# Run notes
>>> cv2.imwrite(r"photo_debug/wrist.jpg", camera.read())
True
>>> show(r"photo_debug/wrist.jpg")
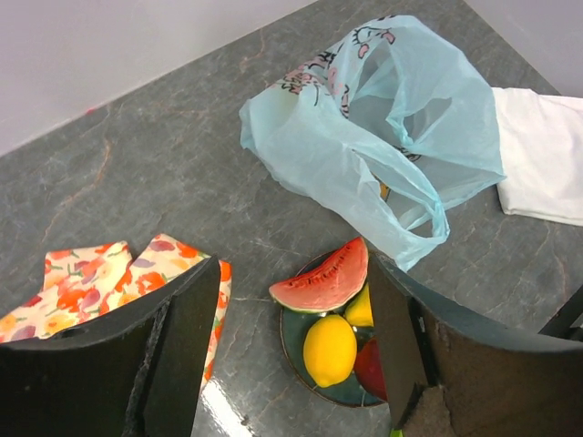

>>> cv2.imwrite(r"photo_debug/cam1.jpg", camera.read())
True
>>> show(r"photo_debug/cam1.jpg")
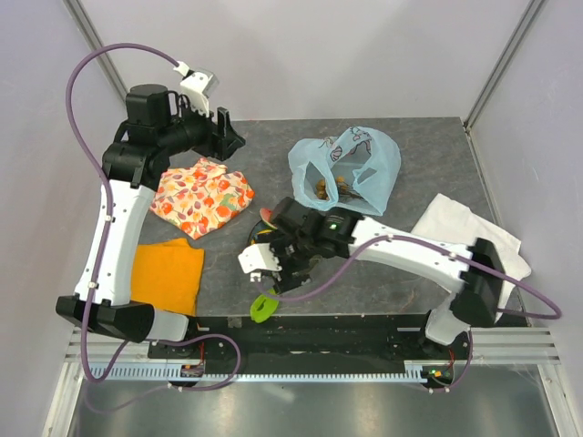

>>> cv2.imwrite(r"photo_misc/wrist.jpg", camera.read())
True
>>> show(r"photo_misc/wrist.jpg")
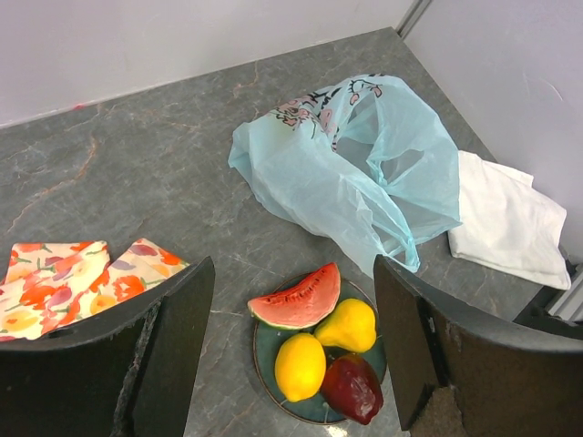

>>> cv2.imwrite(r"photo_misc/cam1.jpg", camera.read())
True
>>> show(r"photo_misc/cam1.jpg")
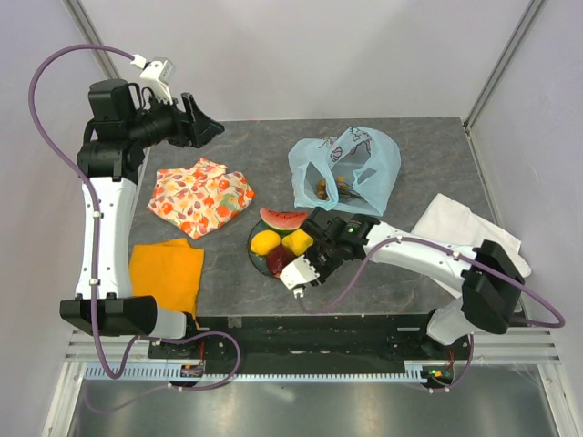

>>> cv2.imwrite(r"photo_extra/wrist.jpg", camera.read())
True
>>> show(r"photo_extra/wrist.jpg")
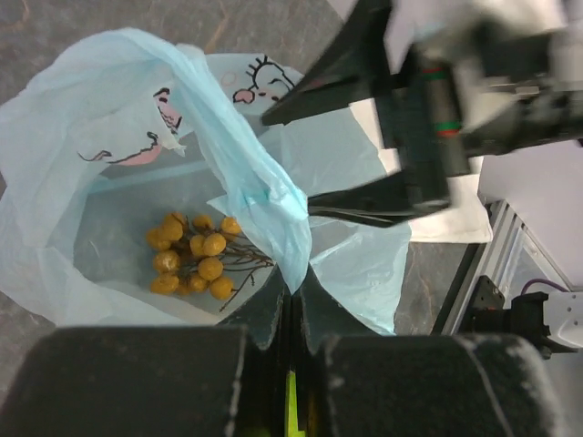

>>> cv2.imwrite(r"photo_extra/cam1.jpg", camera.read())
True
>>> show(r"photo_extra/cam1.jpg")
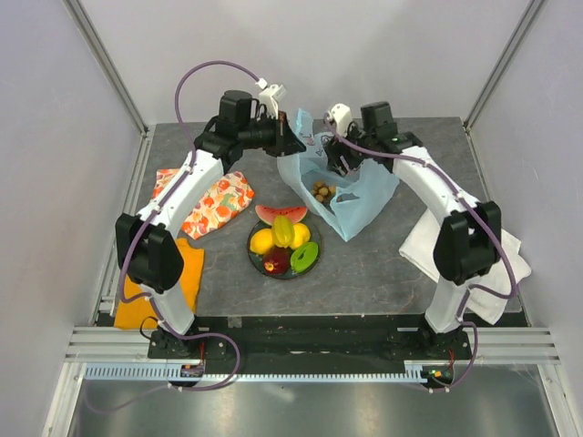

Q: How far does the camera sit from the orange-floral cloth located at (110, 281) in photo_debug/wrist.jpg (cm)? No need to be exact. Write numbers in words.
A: Forty-six centimetres.
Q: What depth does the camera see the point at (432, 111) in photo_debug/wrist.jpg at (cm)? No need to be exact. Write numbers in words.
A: Forty-eight centimetres.
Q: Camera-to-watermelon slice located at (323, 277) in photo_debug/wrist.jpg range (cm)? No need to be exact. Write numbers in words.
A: Forty-eight centimetres.
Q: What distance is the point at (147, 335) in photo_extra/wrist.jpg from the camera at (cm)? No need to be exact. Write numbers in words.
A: Three centimetres.
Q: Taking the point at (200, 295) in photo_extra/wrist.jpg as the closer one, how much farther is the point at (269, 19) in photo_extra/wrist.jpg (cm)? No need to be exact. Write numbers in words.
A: Seventeen centimetres.
